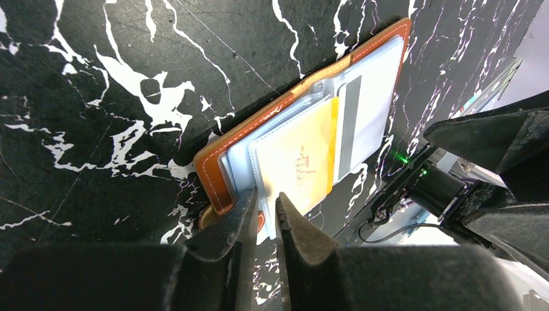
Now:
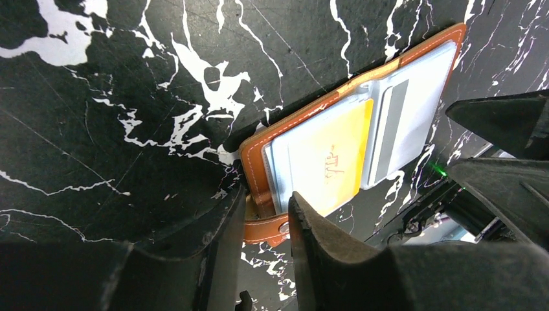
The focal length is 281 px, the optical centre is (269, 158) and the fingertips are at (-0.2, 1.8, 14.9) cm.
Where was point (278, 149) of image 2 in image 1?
[236, 157]
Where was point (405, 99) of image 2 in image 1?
[360, 95]
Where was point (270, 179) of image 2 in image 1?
[231, 188]
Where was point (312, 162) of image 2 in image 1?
[281, 165]
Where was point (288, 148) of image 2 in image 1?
[248, 154]
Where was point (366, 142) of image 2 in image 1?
[335, 140]
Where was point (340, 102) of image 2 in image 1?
[296, 103]
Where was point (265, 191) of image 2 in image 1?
[226, 201]
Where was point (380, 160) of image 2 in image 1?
[342, 156]
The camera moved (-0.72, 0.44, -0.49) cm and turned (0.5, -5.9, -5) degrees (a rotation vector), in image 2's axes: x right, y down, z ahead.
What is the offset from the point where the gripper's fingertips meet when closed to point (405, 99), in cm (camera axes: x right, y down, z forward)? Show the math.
Match in image 1: (360, 95)
Lens distortion: small
Without the rotation = (360, 95) rotated by (-0.5, 5.9, 5) degrees = (398, 105)
Shift in x = 398 - 405 = -7 px, too small to triangulate
Estimated depth ≈ 16.6 cm
Right of the camera = (x - centre x) · depth / focal length = (405 - 269) · 16.6 / 281 = 8.0 cm
Down from the camera = (y - centre y) · depth / focal length = (99 - 158) · 16.6 / 281 = -3.5 cm
Offset = (right, down, depth) - fingertips = (8.0, -3.5, 16.6) - (-0.2, 1.8, 14.9) = (8.2, -5.3, 1.7) cm
Would closing now pinch that exact spot? no
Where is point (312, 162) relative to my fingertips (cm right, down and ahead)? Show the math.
Match in image 1: (281, 165)
Lens distortion: small
Without the rotation = (281, 165) rotated by (-0.5, 5.9, 5) degrees = (309, 170)
Shift in y = 170 - 162 = 8 px, too small to triangulate
Estimated depth ≈ 15.2 cm
Right of the camera = (x - centre x) · depth / focal length = (312 - 269) · 15.2 / 281 = 2.3 cm
Down from the camera = (y - centre y) · depth / focal length = (162 - 158) · 15.2 / 281 = 0.2 cm
Offset = (right, down, depth) - fingertips = (2.3, 0.2, 15.2) - (-0.2, 1.8, 14.9) = (2.5, -1.6, 0.3) cm
Would closing now pinch that exact spot? maybe
